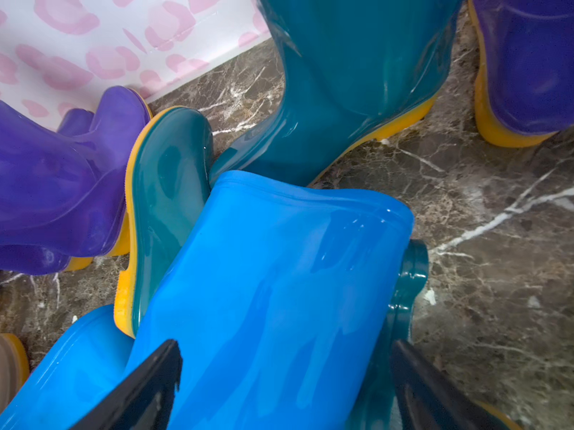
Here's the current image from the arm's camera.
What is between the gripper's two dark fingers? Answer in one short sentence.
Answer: A glossy bright blue boot is between the fingers.
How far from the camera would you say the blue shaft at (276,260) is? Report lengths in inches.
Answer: 6.1
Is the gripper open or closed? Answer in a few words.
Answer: Open, with fingers apart
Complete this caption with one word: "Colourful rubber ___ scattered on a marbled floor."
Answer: boots
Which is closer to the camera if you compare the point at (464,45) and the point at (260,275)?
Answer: point at (260,275)
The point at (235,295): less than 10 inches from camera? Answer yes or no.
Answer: yes
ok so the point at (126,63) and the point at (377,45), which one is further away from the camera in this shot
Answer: point at (126,63)
